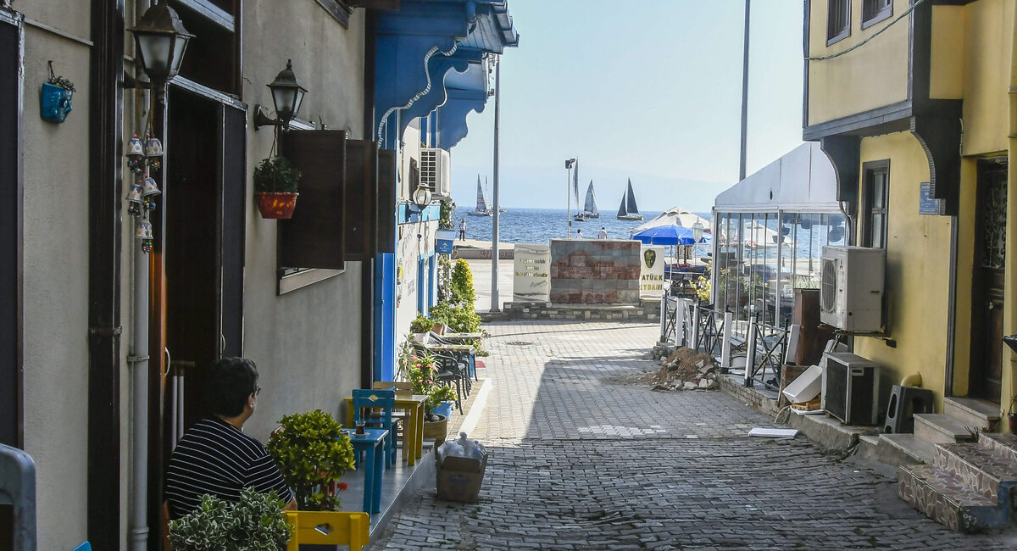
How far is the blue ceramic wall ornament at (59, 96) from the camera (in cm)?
381.8
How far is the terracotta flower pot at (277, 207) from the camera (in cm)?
656.6
